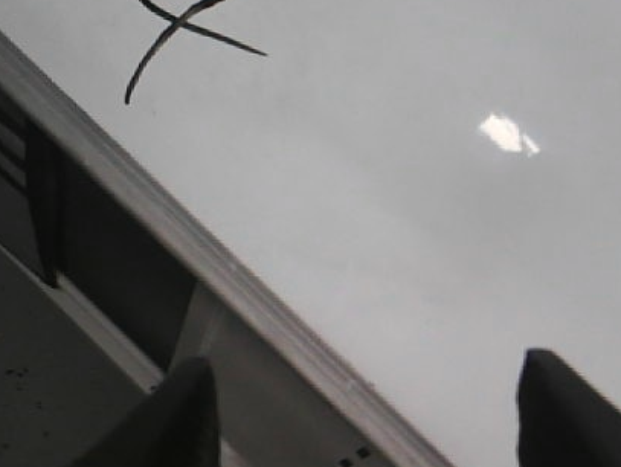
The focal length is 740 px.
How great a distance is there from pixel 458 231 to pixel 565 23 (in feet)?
0.29

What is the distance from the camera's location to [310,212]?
32.1 cm

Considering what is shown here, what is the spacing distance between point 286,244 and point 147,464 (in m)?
0.24

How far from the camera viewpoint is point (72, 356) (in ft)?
3.65

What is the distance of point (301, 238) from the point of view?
0.33 meters

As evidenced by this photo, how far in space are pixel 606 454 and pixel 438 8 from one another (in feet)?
0.76

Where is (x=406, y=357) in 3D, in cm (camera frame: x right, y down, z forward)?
(4.1, 5.3, 31.8)

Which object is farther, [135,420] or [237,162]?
[237,162]

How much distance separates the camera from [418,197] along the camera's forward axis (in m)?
0.30

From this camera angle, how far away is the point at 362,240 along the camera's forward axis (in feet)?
1.03

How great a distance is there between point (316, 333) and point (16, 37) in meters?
0.19

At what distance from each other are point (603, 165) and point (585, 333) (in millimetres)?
67

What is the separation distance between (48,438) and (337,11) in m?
0.92

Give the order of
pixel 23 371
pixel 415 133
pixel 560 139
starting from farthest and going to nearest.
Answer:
pixel 23 371
pixel 415 133
pixel 560 139

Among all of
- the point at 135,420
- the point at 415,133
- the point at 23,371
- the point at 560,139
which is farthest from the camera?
the point at 23,371

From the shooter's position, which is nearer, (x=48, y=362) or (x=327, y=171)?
(x=327, y=171)

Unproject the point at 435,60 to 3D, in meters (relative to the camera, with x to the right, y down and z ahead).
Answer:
(0.049, -0.068, 0.288)

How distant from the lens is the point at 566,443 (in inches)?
3.57

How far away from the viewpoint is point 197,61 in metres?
0.33

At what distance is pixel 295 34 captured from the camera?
30.8 cm

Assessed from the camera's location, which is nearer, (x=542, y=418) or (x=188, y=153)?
(x=542, y=418)

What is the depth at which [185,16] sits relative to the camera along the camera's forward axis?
1.065 feet

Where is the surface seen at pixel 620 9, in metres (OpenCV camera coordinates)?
(0.111, -0.080, 0.258)
